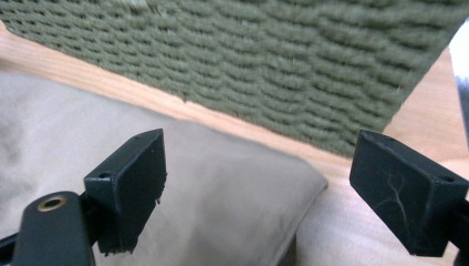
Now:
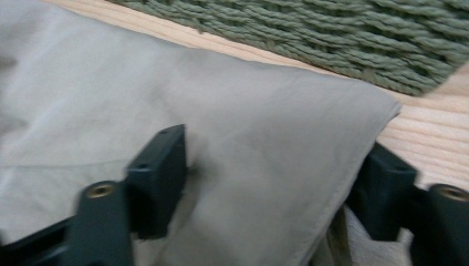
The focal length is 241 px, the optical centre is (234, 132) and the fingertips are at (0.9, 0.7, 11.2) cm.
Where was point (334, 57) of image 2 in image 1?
[289, 128]
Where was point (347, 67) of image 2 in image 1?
[299, 136]
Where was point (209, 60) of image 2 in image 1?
[190, 131]
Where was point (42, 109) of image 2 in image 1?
[47, 172]
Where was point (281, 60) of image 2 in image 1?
[249, 127]
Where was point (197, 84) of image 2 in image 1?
[180, 151]
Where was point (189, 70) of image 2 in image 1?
[174, 139]
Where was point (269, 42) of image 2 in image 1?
[239, 113]
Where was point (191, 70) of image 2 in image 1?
[176, 139]
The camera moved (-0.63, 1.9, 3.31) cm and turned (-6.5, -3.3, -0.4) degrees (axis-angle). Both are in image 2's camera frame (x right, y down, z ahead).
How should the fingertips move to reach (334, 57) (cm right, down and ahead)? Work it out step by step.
Match in image 1: (289, 128)
Lens distortion: small
With the camera's turn undone = (289, 128) rotated by (6.5, 3.3, 0.4) degrees = (304, 101)
Shift in y = 101 - 57 = 44 px
Pixels from centre = 101 - 132 = -31 px
Depth = (focal length * move down - pixels from centre * move ahead) / shift = (241 * 1.9 - (-31) * 3.31) / 44 = (457.9 - (-102.61)) / 44 = 560.51 / 44 = 12.7 cm
Right of the camera = (x - centre x) * depth / focal length = (334 - 234) * 12.7 / 241 = 5.3 cm
Down from the camera = (y - centre y) * depth / focal length = (57 - 132) * 12.7 / 241 = -4.0 cm
Offset = (right, down, depth) - fingertips = (5.3, -4.0, 12.7) - (0.9, 0.7, 11.2) = (4.4, -4.7, 1.5) cm
Between the fingers? no
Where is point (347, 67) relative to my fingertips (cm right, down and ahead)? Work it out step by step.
Match in image 1: (299, 136)
Lens distortion: small
With the camera's turn undone = (299, 136) rotated by (6.5, 3.3, 0.4) degrees = (315, 109)
Shift in y = 109 - 67 = 42 px
Pixels from centre = 109 - 132 = -23 px
Depth = (focal length * move down - pixels from centre * move ahead) / shift = (241 * 1.9 - (-23) * 3.31) / 42 = (457.9 - (-76.13)) / 42 = 534.03 / 42 = 12.7 cm
Right of the camera = (x - centre x) * depth / focal length = (347 - 234) * 12.7 / 241 = 6.0 cm
Down from the camera = (y - centre y) * depth / focal length = (67 - 132) * 12.7 / 241 = -3.4 cm
Offset = (right, down, depth) - fingertips = (6.0, -3.4, 12.7) - (0.9, 0.7, 11.2) = (5.1, -4.1, 1.5) cm
Between the fingers? no
